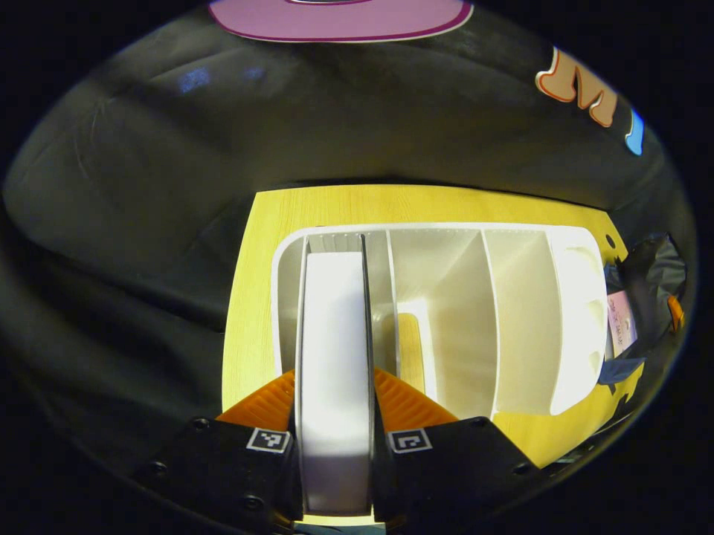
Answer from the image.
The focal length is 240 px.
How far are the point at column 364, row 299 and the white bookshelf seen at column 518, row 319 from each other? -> 9 in
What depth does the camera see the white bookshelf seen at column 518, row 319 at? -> 9 in
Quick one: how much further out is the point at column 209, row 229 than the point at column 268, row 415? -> 12 in
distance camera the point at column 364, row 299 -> 5 in
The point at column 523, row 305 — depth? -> 9 in
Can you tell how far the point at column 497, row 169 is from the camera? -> 14 in
